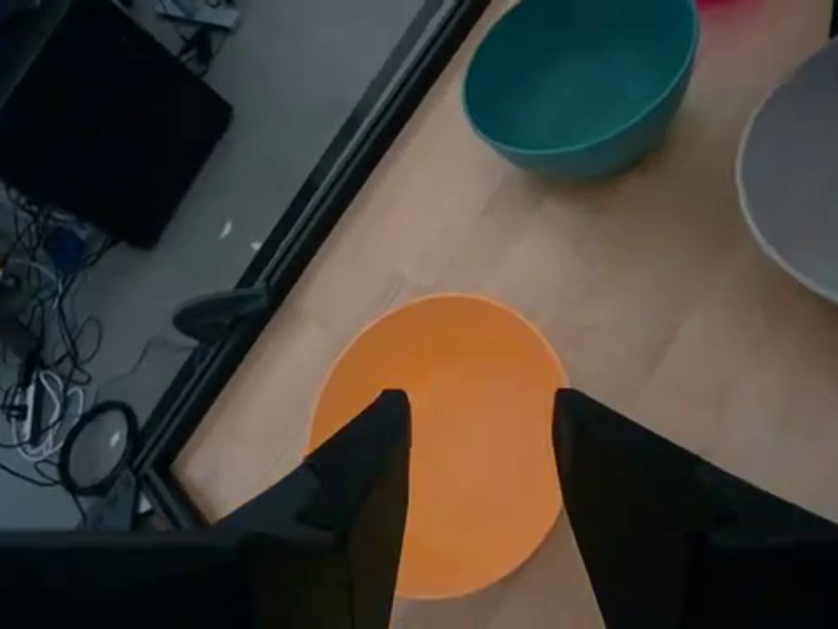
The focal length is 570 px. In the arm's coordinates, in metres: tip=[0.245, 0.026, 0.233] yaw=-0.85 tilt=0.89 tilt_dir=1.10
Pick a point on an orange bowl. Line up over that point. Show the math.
Orange bowl: at (440, 444)
Going straight down, the gripper lands at: (640, 535)
Offset right in the picture: about -0.120 m
Offset up in the picture: about 0.063 m
Picture right, in the arm's axes = (cos(yaw), sin(yaw)) = (cos(-0.85), sin(-0.85)) = (0.660, -0.751)
Picture up, in the arm's axes = (-sin(yaw), cos(yaw)) = (0.751, 0.660)
Move = offset right * picture right + offset up * picture up = -0.120 * (0.660, -0.751) + 0.063 * (0.751, 0.660) = (-0.032, 0.132) m
New position = tip + move = (0.245, 0.026) + (-0.032, 0.132) = (0.213, 0.158) m
Distance to move = sqrt((-0.032)^2 + 0.132^2) = 0.136 m
Lined up to begin with (within 0.02 m)? 0.136 >= 0.02, so no
